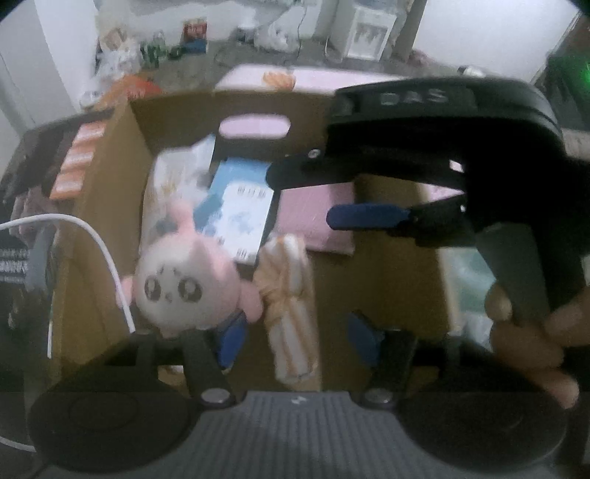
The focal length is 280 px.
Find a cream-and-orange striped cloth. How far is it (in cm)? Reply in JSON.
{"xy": [299, 366], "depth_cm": 20.0}
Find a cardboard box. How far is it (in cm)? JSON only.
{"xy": [392, 280], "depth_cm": 24.8}
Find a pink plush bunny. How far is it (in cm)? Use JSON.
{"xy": [185, 283], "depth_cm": 19.6}
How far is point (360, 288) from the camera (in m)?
0.281
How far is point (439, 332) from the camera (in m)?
0.180
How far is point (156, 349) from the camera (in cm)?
8.4
